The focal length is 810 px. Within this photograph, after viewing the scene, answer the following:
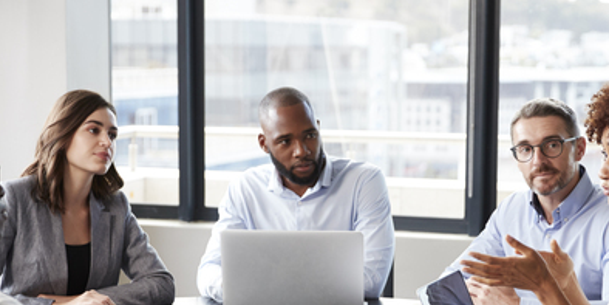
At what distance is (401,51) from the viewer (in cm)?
398

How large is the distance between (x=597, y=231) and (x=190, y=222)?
233 cm

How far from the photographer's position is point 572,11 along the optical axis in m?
3.74

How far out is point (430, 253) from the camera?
3738 mm

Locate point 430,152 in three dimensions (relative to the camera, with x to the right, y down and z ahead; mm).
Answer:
(624, 0, 3981)

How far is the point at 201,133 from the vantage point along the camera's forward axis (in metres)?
4.27

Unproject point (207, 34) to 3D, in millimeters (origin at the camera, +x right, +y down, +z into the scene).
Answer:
(-499, -609, 4247)

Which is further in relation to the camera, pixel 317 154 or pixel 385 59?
pixel 385 59

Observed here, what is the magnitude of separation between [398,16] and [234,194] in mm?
1529

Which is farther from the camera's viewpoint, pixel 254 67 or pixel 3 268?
pixel 254 67

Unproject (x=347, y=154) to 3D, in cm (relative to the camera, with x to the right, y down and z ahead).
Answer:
(22, 1, 410)

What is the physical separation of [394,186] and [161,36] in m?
1.45

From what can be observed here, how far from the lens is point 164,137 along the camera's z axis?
433 centimetres

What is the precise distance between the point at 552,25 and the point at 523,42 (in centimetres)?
15

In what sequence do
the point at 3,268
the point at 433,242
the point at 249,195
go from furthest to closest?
1. the point at 433,242
2. the point at 249,195
3. the point at 3,268

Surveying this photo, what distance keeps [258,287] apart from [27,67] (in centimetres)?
231

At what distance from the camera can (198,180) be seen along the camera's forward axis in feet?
13.9

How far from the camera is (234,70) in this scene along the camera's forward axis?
13.9ft

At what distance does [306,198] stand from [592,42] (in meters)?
1.75

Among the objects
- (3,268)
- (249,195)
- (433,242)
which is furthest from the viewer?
(433,242)

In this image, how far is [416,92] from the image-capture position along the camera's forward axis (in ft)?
13.0

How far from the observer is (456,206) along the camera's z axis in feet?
12.9

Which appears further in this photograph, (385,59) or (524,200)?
(385,59)
